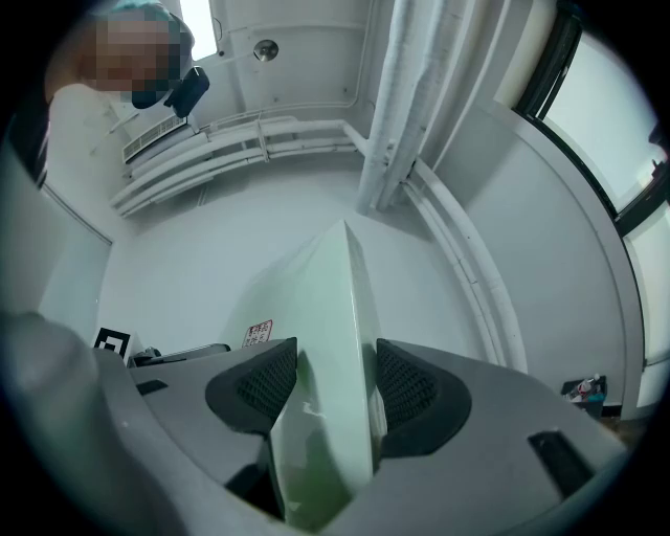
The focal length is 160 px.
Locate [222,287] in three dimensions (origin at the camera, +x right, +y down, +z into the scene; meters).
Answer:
(-0.808, 0.156, 0.986)

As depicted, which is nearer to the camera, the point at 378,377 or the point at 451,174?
the point at 378,377

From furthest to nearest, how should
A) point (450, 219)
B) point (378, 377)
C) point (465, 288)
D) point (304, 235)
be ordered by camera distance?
point (304, 235)
point (450, 219)
point (465, 288)
point (378, 377)

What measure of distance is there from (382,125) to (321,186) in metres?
0.854

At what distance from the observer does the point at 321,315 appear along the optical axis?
0.111m

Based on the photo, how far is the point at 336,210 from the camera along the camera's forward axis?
1305mm

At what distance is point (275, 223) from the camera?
4.005 ft

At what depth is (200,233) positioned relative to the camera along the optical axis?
114.9 centimetres

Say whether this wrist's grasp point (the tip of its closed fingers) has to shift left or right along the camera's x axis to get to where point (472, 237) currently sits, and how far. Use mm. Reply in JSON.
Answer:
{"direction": "right", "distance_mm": 728}

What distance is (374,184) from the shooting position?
3.411ft

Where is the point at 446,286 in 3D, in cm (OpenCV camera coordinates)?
(87.0, 16.3, 109.0)

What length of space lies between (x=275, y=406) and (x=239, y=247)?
128.9cm

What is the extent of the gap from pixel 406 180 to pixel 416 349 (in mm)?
1254

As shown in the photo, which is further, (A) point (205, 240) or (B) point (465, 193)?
(A) point (205, 240)

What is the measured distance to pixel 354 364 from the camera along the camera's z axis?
8.1 cm

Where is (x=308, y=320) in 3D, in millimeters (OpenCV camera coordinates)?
(-20, 42, 114)

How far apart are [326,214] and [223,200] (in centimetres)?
105.3

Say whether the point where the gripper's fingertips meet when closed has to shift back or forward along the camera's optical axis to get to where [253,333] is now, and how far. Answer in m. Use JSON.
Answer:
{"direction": "forward", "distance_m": 0.032}

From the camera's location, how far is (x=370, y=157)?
85.7cm

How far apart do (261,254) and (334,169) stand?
1.187 metres

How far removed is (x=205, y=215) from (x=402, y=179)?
1755mm

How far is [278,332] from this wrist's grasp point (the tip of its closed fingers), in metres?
0.043

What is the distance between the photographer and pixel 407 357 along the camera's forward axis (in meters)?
0.066

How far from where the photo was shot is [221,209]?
49.76 inches

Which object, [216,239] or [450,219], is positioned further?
[216,239]

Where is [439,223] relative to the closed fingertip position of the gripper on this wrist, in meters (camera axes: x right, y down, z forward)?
(0.661, -0.319, 0.774)

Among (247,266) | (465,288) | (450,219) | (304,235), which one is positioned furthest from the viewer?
(304,235)
